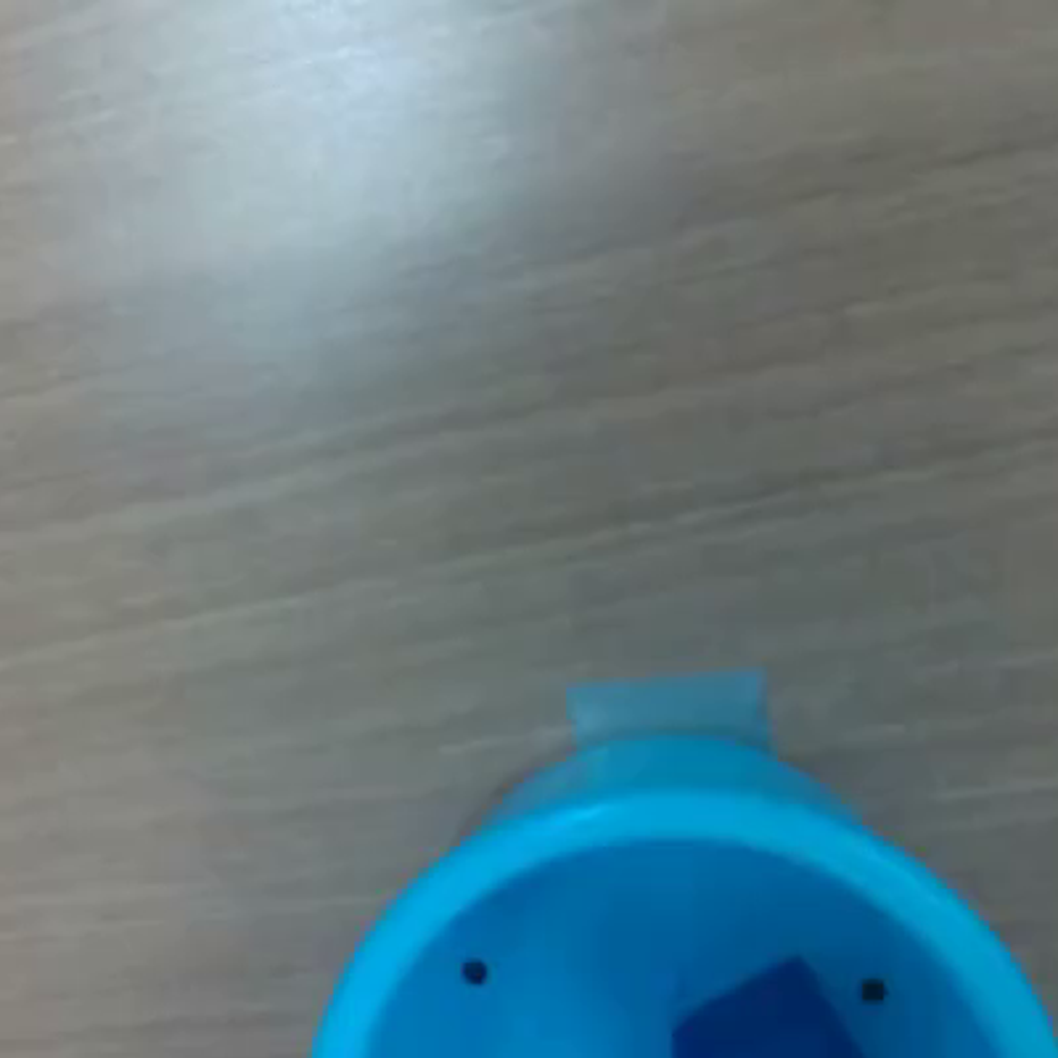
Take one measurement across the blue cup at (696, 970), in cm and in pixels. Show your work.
Actual size ~ 8.6 cm
Endpoints: (345, 970), (1019, 970)
Size in pixels = 1019 - 345 = 674 px
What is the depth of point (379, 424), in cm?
27.4
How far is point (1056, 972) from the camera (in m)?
0.276
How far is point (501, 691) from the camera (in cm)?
27.9
